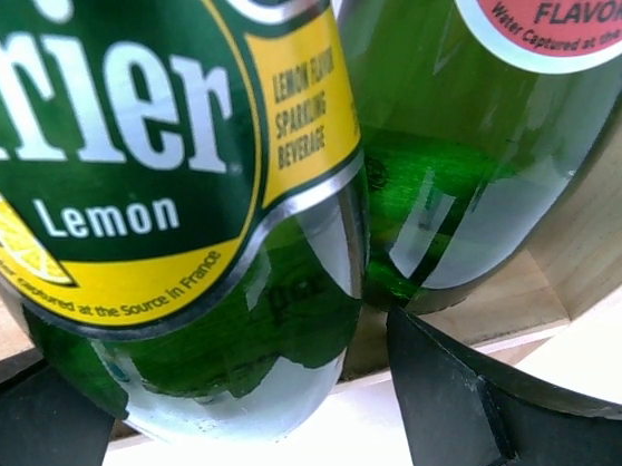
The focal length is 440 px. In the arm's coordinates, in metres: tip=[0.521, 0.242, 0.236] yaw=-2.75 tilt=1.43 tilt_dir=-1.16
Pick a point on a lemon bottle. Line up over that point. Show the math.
Lemon bottle: at (164, 223)
Spot straight below the gripper: (292, 440)
Offset right in the picture ~ -0.002 m
Offset up in the picture ~ -0.026 m (measured parallel to the ground, though from here the point appears above the landing spot)
Picture right, in the arm's axes = (cos(yaw), sin(yaw)) = (cos(-2.75), sin(-2.75)) = (-0.924, -0.382)
Picture up, in the arm's axes = (-sin(yaw), cos(yaw)) = (0.382, -0.924)
Move = offset right * picture right + offset up * picture up = -0.002 * (-0.924, -0.382) + (-0.026) * (0.382, -0.924) = (-0.008, 0.025) m
Target = tip + move = (0.521, 0.242) + (-0.008, 0.025) = (0.513, 0.267) m
Distance to move = sqrt((-0.008)**2 + 0.025**2) = 0.026 m
Already lined up (within 0.02 m)? 0.026 >= 0.02, so no
